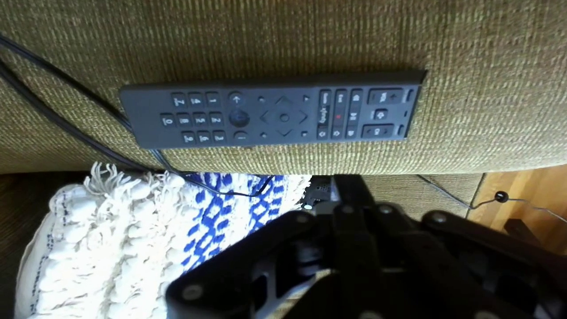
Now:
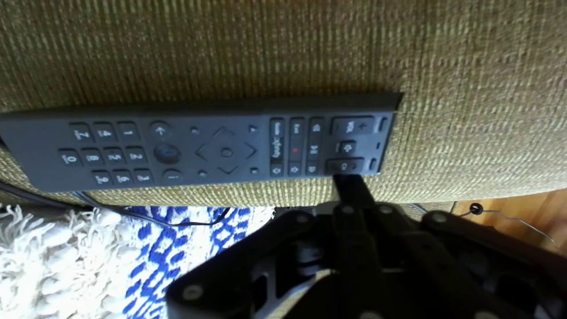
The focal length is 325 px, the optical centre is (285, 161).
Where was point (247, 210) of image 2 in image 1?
[281, 187]
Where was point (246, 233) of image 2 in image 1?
[279, 210]
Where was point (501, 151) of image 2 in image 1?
[513, 122]
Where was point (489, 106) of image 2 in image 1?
[501, 82]
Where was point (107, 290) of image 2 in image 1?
[171, 243]
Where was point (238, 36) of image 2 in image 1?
[296, 26]
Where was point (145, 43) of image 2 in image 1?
[224, 32]
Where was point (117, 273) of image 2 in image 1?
[180, 229]
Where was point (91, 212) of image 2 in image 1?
[163, 174]
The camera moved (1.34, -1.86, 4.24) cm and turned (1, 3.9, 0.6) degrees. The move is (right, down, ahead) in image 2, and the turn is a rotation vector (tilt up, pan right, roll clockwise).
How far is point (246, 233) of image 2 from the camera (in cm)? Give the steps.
Same point in image 1: (279, 210)
Lens distortion: small
Without the rotation = (279, 210) rotated by (-1, -3.9, -0.6) degrees = (257, 216)
Disparity in y = 216 - 233 = -17 px
Pixels from centre = 216 - 161 = 55 px
Depth = (focal length * move down - pixels from centre * move ahead) / disparity = (325 * (-1.86) - 55 * 4.24) / (-17) = (-604.5 - 233.2) / (-17) = -837.7 / (-17) = 49.3 cm
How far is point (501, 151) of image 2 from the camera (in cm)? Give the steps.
Same point in image 1: (513, 122)
Lens distortion: small
Without the rotation = (513, 122) rotated by (-1, -3.9, -0.6) degrees = (481, 127)
Disparity in y = 127 - 151 = -24 px
Pixels from centre = 127 - 161 = -34 px
Depth = (focal length * move down - pixels from centre * move ahead) / disparity = (325 * (-1.86) - (-34) * 4.24) / (-24) = (-604.5 - (-144.16)) / (-24) = -460.34 / (-24) = 19.2 cm
